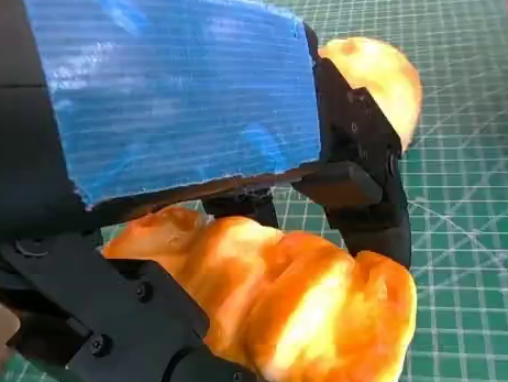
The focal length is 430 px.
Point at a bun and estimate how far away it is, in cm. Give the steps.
Location: (382, 78)
Opposite edges: (347, 38), (418, 118)
Size in pixels = √((418 − 347)² + (118 − 38)²) = 107 px
True size ≈ 5.4 cm
Depth = focal length × true size ÷ size in pixels = 430 × 5.4 ÷ 107 = 21.7 cm
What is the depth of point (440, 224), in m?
0.198
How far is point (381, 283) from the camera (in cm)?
13.0
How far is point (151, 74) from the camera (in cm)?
6.0
